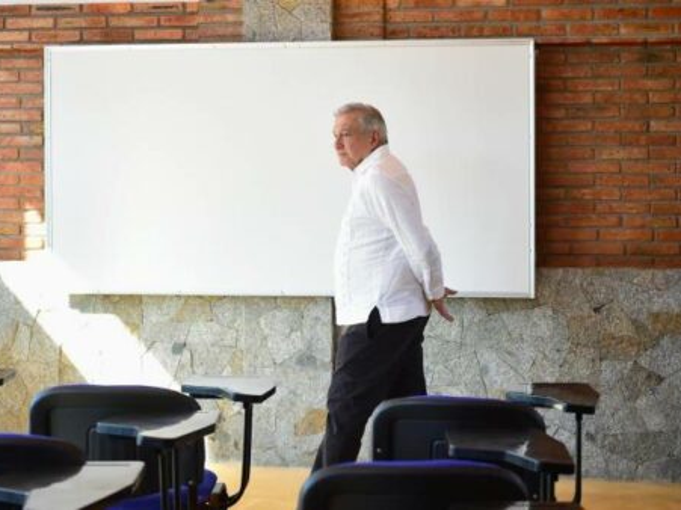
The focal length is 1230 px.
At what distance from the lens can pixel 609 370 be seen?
22.0 feet

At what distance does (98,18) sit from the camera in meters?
6.93

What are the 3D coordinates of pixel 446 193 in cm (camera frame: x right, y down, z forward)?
(57, -33, 663)

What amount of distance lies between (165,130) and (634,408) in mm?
2971

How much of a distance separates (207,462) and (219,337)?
2.38ft

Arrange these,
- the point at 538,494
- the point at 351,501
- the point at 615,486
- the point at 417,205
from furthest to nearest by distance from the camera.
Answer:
the point at 615,486 > the point at 417,205 > the point at 538,494 > the point at 351,501

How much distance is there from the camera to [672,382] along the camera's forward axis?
263 inches

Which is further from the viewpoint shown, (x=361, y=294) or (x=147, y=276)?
(x=147, y=276)

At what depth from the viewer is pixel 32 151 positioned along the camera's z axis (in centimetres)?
700

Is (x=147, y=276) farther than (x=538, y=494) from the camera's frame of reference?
Yes

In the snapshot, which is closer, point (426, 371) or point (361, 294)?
point (361, 294)

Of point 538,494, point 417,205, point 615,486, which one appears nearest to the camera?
point 538,494

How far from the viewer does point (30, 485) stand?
7.96 ft

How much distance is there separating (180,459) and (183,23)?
3.81 m

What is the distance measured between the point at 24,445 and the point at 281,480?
13.2ft

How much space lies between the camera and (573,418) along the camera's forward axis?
672cm

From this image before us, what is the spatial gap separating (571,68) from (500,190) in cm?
78

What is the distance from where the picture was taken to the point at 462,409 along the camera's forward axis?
10.9ft

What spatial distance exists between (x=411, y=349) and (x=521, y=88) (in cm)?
225

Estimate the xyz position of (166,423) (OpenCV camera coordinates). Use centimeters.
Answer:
(-47, 45, 331)

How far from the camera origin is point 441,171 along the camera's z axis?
21.7 ft

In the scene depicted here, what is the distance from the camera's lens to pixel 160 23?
6.90m

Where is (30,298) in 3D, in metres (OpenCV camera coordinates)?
(-1.78, 0.25, 7.02)
